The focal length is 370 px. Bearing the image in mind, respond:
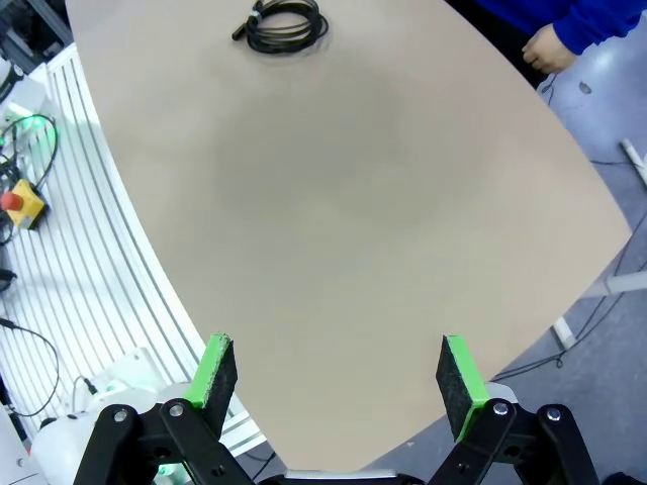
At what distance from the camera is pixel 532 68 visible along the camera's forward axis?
64.3cm

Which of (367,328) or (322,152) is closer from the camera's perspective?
(367,328)

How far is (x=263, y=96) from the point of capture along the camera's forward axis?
1.563ft

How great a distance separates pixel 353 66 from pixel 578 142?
60.44 inches

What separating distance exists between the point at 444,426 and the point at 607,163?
146.5 cm

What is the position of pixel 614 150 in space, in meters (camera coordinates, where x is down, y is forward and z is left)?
(-0.518, 1.404, -1.488)

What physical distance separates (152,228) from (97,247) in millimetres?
252

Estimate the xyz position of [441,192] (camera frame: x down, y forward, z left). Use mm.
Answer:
(-74, 444, -148)

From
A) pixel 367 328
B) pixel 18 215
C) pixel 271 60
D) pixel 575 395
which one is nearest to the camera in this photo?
pixel 367 328

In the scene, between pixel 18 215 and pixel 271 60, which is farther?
pixel 18 215

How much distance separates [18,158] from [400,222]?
89.0cm

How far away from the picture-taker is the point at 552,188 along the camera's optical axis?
441 millimetres

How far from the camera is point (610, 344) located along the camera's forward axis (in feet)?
3.989

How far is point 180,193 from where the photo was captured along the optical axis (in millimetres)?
455

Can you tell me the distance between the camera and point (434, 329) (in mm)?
415

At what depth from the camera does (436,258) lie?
0.430 meters

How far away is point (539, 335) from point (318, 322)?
0.284m

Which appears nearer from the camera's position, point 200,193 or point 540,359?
point 200,193

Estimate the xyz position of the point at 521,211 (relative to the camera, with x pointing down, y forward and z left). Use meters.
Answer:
(-0.052, 0.437, -0.261)

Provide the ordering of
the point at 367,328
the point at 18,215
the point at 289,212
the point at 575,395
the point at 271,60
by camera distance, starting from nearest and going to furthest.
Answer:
the point at 367,328
the point at 289,212
the point at 271,60
the point at 18,215
the point at 575,395

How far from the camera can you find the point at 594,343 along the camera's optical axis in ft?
4.009

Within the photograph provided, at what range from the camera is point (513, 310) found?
415 mm

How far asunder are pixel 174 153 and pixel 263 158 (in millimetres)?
130
